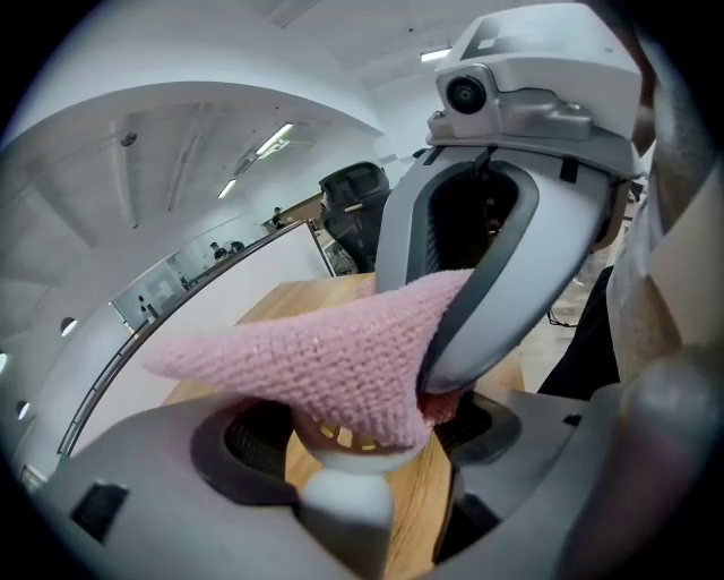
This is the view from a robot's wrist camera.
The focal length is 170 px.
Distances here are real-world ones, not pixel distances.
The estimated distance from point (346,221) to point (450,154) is 85 cm.
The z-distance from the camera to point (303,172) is 387 cm.
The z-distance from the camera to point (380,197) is 73 cm.
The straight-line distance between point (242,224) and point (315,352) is 696 cm.
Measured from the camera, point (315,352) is 5 cm away.
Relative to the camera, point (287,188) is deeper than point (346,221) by 336 cm.
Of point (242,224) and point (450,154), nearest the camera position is point (450,154).
